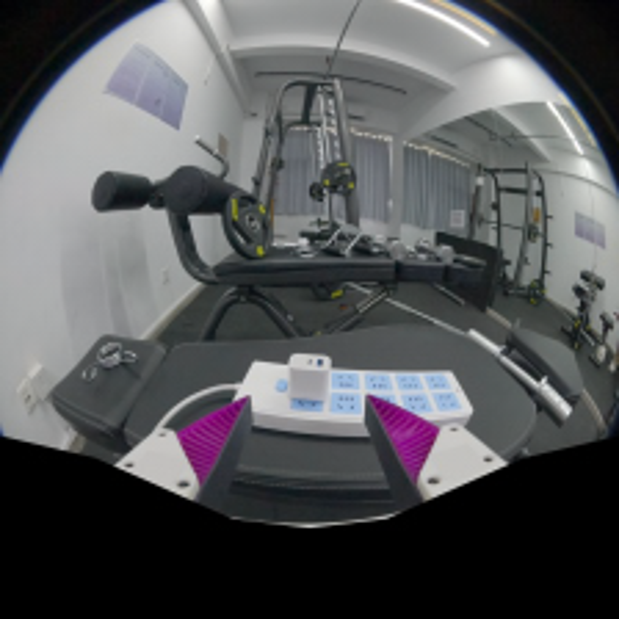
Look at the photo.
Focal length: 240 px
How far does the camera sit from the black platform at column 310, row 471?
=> It's 20.5 cm away.
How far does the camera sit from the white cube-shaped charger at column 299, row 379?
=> It's 25.6 cm away.
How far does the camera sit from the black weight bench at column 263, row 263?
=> It's 76.9 cm away.
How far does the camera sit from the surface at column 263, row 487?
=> It's 19.6 cm away.
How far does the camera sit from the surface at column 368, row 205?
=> It's 425.9 cm away.
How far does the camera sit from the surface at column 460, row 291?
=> It's 241.4 cm away.
